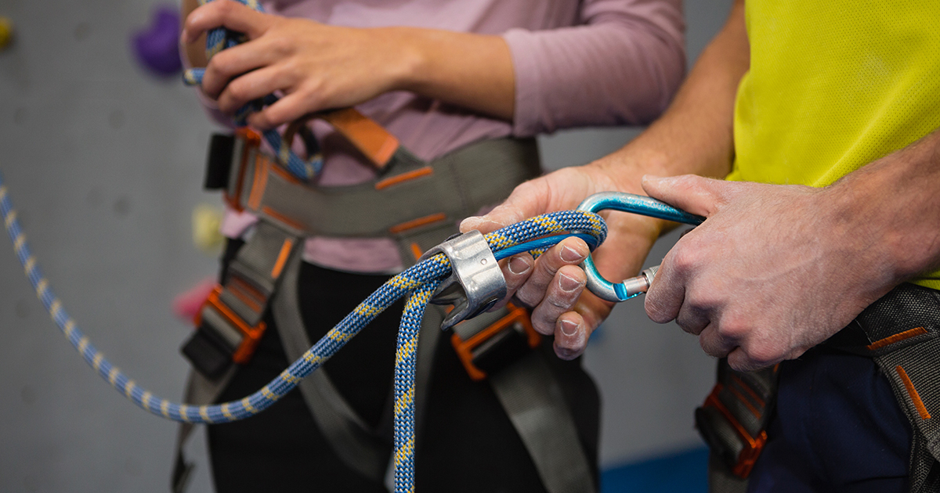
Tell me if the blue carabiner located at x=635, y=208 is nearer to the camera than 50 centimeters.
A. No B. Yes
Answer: B
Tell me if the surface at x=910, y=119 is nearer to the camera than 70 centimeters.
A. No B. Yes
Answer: B
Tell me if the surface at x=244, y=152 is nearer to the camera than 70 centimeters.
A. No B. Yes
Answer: B
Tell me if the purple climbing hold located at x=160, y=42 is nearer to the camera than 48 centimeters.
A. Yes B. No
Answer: B
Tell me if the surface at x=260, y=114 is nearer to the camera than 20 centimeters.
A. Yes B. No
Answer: B
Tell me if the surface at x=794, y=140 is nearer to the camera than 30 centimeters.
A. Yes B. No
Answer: B
